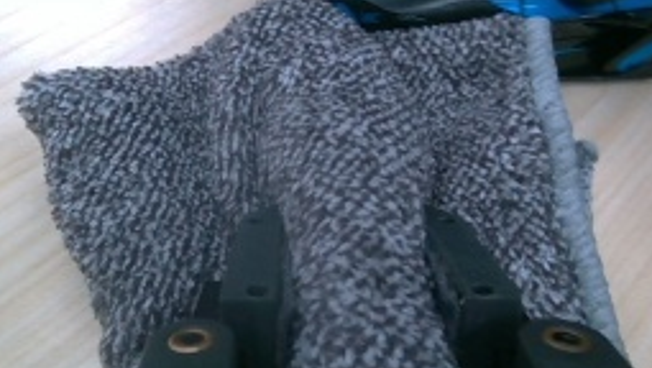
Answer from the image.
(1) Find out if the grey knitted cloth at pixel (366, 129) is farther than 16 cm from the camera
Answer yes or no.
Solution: no
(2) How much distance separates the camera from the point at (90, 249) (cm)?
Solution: around 8.8 cm
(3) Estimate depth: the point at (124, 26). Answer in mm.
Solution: around 165 mm
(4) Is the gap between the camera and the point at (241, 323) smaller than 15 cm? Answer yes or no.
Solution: yes
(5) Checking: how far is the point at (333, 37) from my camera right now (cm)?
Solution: around 10.2 cm
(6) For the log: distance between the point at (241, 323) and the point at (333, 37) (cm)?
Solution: around 5.6 cm
